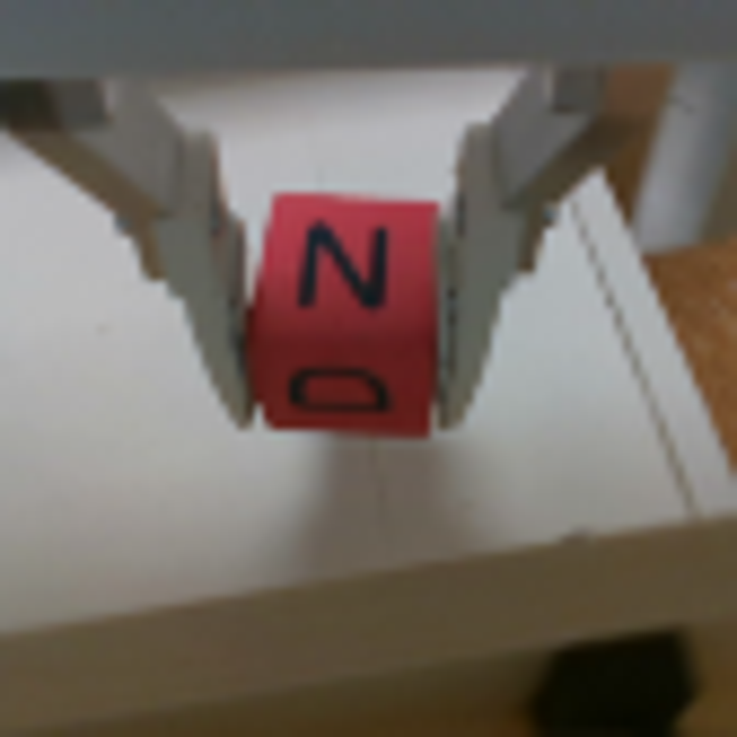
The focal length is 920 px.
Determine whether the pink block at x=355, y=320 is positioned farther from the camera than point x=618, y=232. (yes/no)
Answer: no
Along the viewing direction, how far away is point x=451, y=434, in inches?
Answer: 9.3 in.
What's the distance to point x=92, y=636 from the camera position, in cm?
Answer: I'd say 14.1 cm.
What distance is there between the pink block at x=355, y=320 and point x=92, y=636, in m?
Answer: Around 0.075 m.
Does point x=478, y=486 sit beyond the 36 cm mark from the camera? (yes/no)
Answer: no
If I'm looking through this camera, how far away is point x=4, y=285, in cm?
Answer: Around 26.7 cm.
